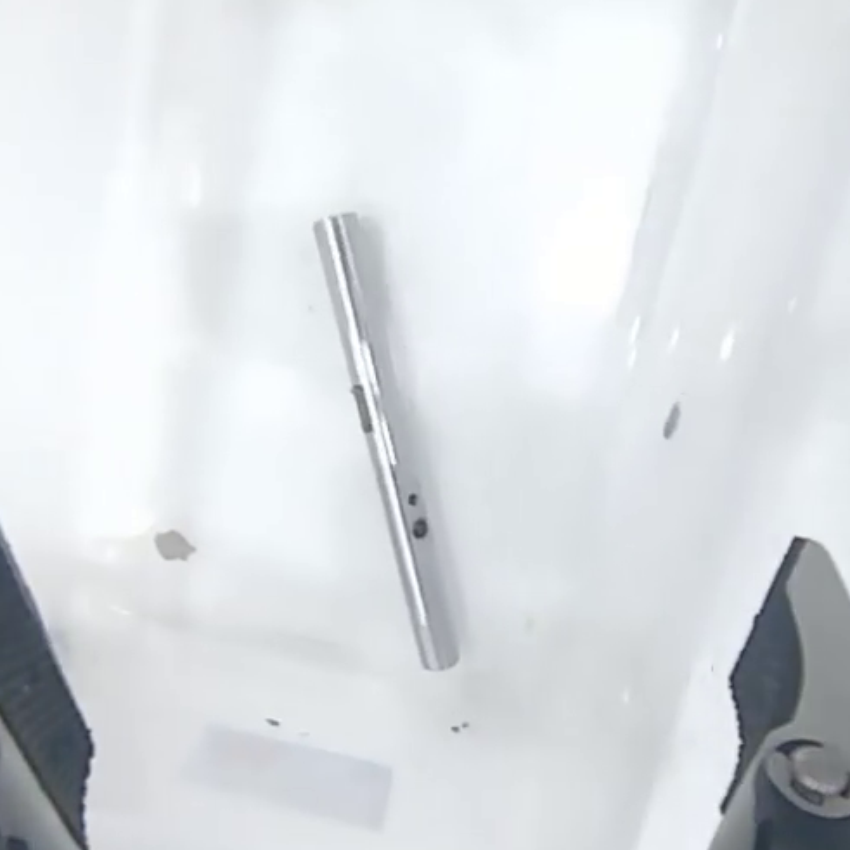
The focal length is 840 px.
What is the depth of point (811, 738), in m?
0.090
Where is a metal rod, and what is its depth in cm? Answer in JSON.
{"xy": [379, 407], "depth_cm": 27.0}
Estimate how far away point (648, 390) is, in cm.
26.0
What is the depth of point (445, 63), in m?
0.243
